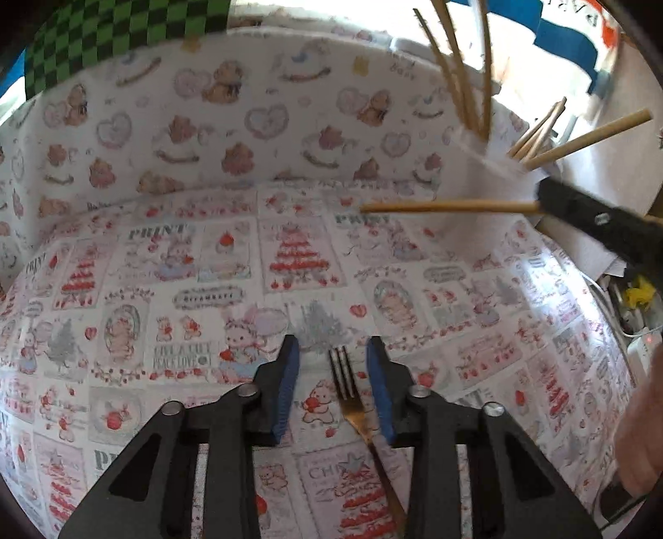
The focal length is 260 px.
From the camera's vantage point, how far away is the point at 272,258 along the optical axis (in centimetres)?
17.0

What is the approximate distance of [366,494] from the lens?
87mm

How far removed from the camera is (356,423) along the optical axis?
0.111 metres

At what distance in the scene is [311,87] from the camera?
16.3cm

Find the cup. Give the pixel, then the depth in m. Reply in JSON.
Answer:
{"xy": [476, 234], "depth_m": 0.191}

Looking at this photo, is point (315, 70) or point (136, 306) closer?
point (136, 306)

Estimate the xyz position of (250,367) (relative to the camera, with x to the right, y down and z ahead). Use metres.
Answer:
(-0.041, 0.046, 0.121)

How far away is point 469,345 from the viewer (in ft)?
0.498

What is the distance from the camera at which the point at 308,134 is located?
0.199 metres

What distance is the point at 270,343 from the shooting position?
0.432ft

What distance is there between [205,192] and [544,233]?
54.9cm

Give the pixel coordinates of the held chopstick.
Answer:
(448, 205)

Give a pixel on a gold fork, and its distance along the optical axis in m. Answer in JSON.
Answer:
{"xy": [356, 408], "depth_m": 0.116}

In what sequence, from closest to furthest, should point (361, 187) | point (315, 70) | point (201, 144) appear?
point (315, 70) → point (201, 144) → point (361, 187)

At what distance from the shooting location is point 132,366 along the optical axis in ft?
0.336

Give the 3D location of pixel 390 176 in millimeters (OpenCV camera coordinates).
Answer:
(68, -113, 264)

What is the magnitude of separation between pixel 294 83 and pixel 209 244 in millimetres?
141

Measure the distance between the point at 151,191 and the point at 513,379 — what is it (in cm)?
33.7

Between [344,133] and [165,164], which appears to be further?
[344,133]

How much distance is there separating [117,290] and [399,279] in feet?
0.656
